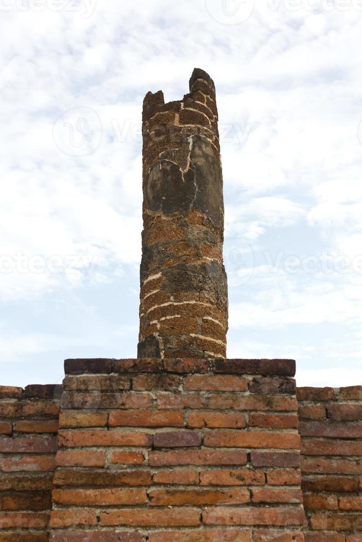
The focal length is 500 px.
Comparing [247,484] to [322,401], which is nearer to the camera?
[247,484]

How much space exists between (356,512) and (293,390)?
0.70 m

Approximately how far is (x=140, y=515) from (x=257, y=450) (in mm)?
570

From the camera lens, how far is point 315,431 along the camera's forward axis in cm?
252

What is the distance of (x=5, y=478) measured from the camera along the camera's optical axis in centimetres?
238

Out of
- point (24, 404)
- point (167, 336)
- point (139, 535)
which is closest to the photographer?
point (139, 535)

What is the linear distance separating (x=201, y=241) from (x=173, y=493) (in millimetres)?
1615

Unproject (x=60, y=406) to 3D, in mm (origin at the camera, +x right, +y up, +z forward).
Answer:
(-545, -612, 2258)

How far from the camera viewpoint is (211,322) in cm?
312

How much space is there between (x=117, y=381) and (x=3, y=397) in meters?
0.64

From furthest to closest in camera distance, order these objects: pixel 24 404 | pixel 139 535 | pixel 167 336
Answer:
pixel 167 336 > pixel 24 404 > pixel 139 535

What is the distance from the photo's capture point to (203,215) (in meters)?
3.33

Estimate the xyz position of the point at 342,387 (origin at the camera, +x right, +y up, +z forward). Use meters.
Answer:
(0.84, -0.61, 2.58)

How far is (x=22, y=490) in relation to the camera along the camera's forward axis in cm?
237

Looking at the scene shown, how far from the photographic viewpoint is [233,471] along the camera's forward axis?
218cm

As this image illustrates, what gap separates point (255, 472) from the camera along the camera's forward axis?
2180 mm

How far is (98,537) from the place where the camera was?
2053mm

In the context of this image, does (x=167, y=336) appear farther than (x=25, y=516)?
Yes

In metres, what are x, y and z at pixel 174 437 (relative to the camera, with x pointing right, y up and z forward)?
(-0.03, -0.73, 2.20)

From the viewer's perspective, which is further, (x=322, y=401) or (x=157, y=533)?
(x=322, y=401)

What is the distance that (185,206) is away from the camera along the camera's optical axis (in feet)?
10.9

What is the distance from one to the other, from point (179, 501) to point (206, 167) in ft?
7.09

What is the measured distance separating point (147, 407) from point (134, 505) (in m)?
0.40
